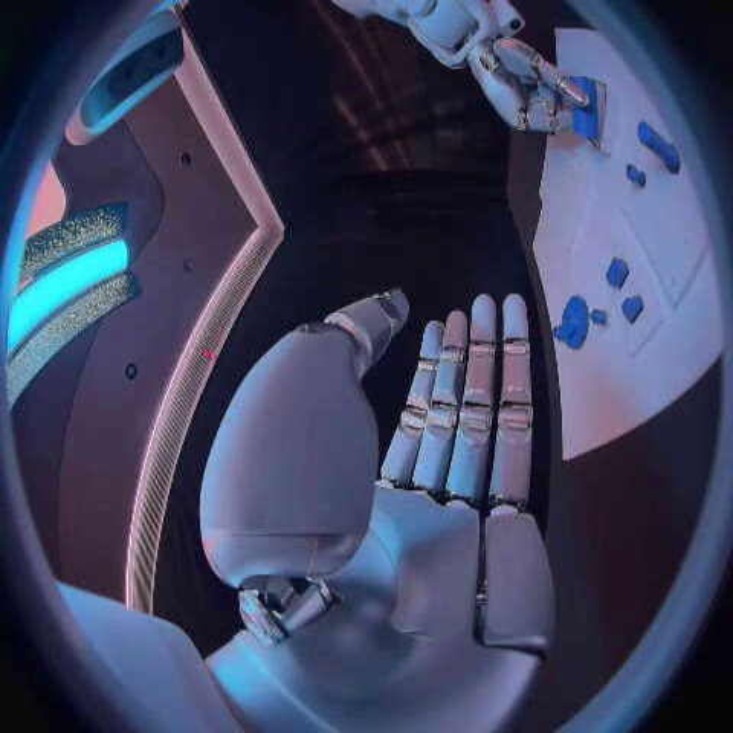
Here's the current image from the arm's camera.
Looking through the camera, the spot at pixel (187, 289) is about 110.1 centimetres away.
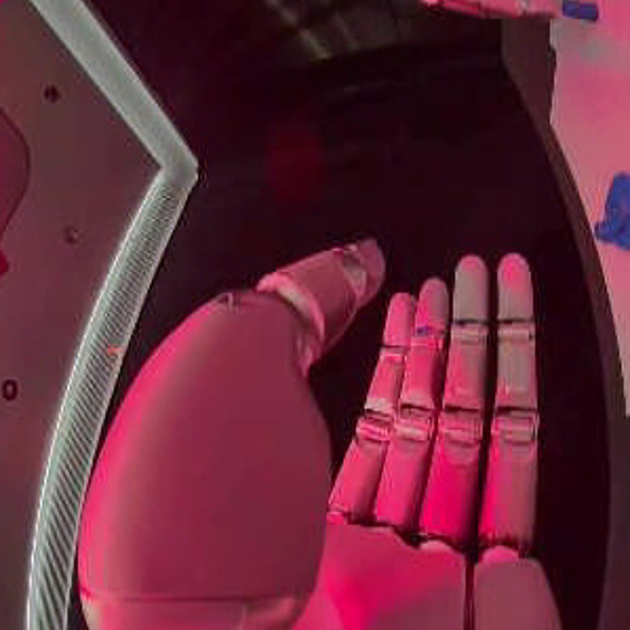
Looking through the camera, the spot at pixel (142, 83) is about 140.1 centimetres away.
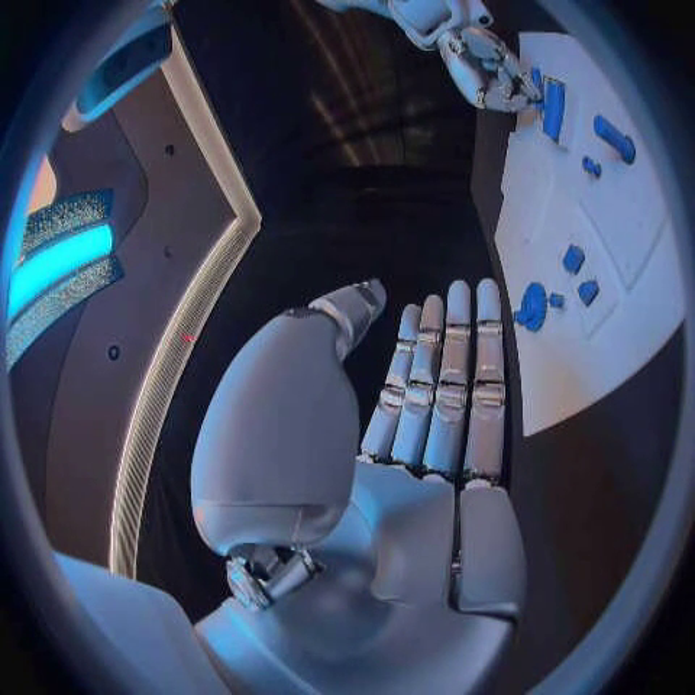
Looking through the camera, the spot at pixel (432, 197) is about 101.7 centimetres away.
